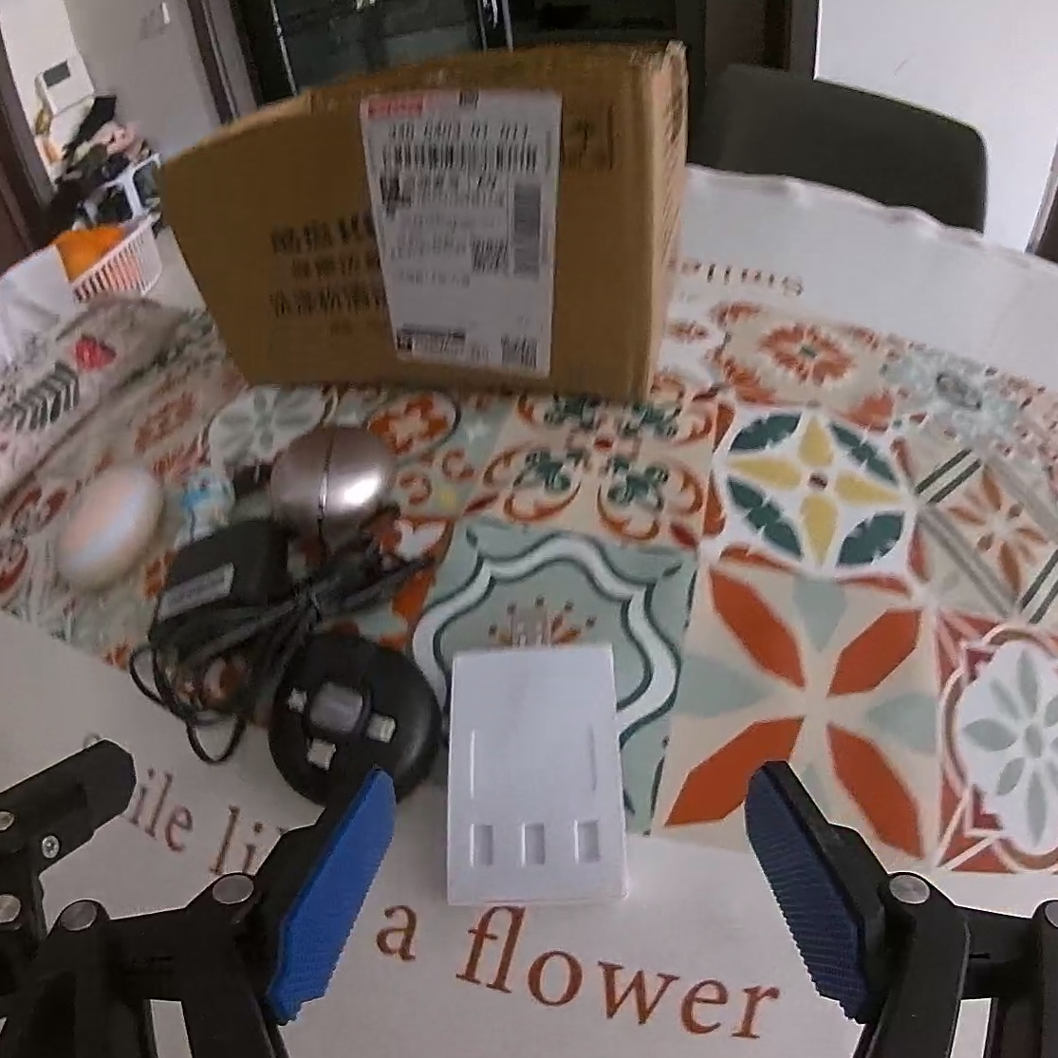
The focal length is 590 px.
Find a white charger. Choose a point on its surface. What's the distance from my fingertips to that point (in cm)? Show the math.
Where the fingertips would meet: at (573, 778), depth ≈ 12.9 cm
White charger: at (537, 770), depth ≈ 15.7 cm
Ahead = object depth − fingertip depth = 15.7 − 12.9 = 2.8 cm
Right of the fingertips ≈ -1.0 cm
Down from the fingertips ≈ 0.6 cm
Total distance = √(ahead² + right² + down²) = √(2.8² + (-1.0)² + 0.6²) = 3.0 cm
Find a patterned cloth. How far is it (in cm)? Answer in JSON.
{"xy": [1016, 638], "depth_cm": 18.2}
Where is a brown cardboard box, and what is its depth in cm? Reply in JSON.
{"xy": [268, 206], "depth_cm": 18.0}
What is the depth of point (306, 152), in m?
0.16
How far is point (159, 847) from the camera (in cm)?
16.4
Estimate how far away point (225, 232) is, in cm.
19.1
